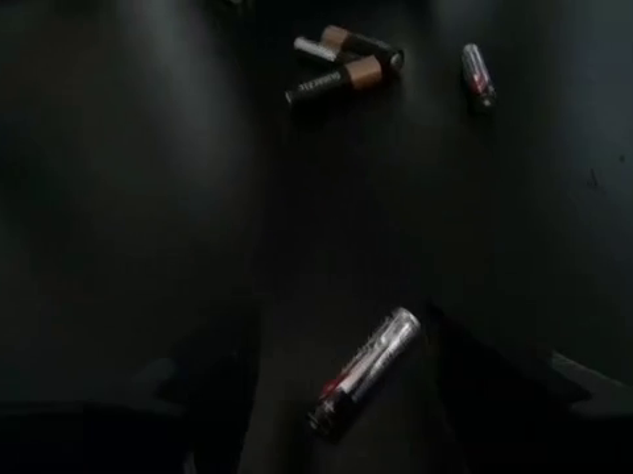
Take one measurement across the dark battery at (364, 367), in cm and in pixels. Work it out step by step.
True size ≈ 4.8 cm
Opposite edges: (317, 432), (407, 311)
Apparent size = √((407 − 317)² + (432 − 311)²) = 151 px
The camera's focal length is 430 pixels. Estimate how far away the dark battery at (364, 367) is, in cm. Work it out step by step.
Distance = focal length × true size / apparent size = 430 × 4.8 / 151 = 13.7 cm
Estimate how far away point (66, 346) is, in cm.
15.5
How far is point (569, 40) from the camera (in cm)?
22.7
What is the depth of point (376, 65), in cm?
21.3
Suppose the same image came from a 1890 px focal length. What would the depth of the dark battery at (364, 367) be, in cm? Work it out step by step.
Distance = focal length × true size / apparent size = 1890 × 4.8 / 151 = 60.1 cm
